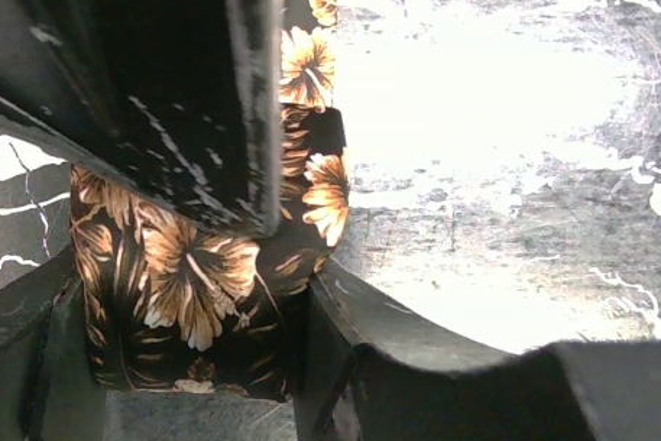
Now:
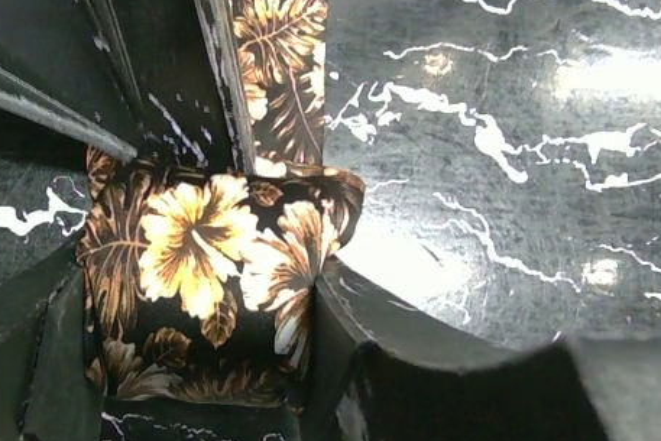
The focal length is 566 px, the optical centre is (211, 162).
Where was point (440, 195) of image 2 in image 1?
[598, 271]
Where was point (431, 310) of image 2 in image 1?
hidden
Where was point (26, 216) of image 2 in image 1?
hidden
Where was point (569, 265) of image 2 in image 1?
out of view
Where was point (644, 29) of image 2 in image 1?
out of view
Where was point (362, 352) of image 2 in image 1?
on the gripper
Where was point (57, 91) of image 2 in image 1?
moved
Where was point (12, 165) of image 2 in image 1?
hidden
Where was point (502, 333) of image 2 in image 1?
out of view
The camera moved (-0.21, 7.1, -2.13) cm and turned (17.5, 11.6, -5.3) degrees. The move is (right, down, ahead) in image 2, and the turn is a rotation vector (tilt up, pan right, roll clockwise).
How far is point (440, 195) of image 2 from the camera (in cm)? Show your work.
Match in image 1: (598, 271)
Lens distortion: small
Without the rotation = (598, 271) rotated by (-17.5, -11.6, 5.3) degrees = (462, 476)
Parallax in y = 476 - 195 = 281 px
Pixels from centre = 476 - 162 = 314 px
Depth = (focal length * move down - pixels from centre * move ahead) / parallax = (566 * 7.1 - 314 * (-2.13)) / 281 = (4018.6 - (-668.82)) / 281 = 4687.42 / 281 = 16.7 cm
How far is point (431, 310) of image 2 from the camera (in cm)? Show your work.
Match in image 1: hidden, so can't triangulate
Estimated depth ≈ 15.8 cm
